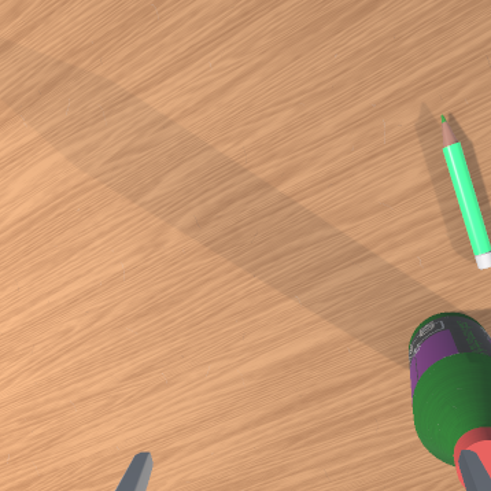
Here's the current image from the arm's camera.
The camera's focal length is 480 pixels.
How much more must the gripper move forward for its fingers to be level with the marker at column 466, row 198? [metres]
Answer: 0.263 m
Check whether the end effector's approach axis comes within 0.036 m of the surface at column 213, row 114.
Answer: no
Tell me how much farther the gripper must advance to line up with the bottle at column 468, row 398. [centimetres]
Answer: 10.2 cm
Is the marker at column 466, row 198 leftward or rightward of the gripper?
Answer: right
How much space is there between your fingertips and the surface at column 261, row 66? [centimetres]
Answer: 34.2 cm
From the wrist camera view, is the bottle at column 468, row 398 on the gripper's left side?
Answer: no
